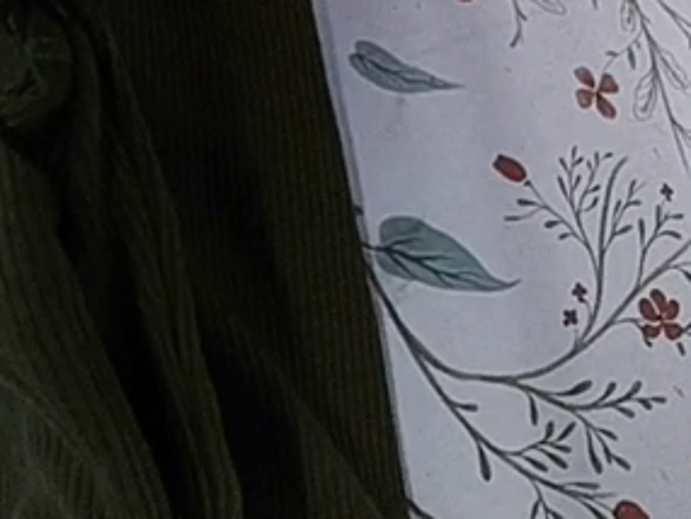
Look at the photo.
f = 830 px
Does the spot at pixel (580, 333) or the spot at pixel (20, 323) sit farther from the camera?
spot at pixel (580, 333)
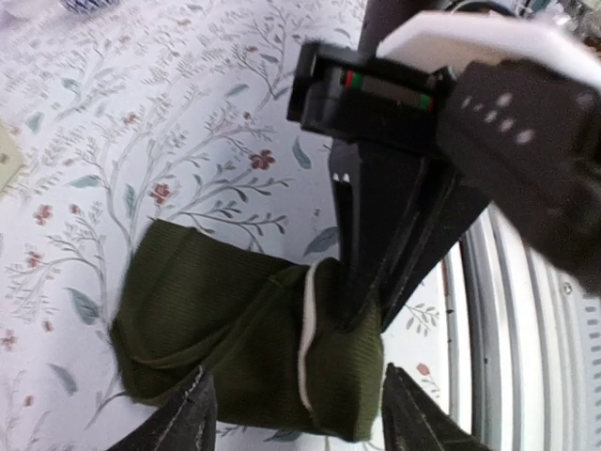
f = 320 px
Does the spot at pixel (505, 249) or the spot at pixel (236, 103) sit farther from the camera?
spot at pixel (236, 103)
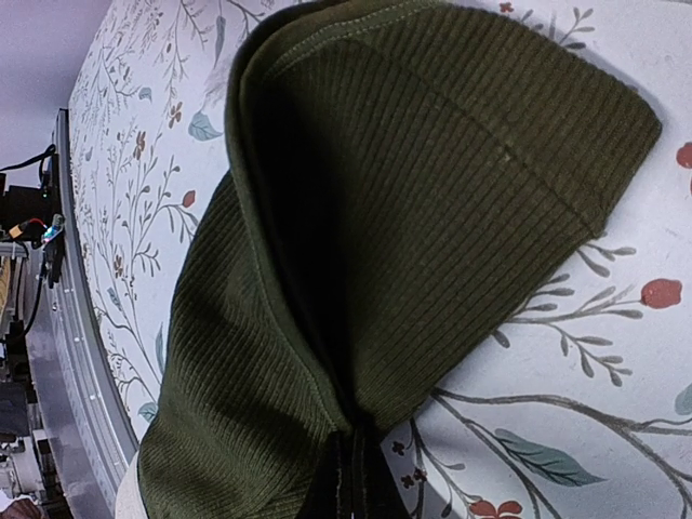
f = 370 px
Does the spot at pixel (84, 64) or the spot at pixel (395, 345) sit farther from the camera?
spot at pixel (84, 64)
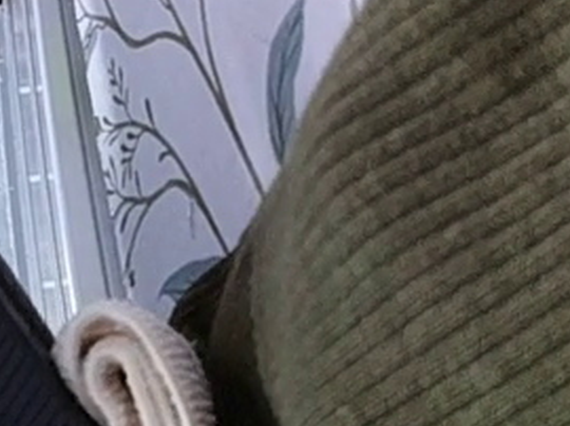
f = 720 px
Does the spot at pixel (239, 26) or the spot at pixel (121, 321) sit farther from the camera?
spot at pixel (239, 26)
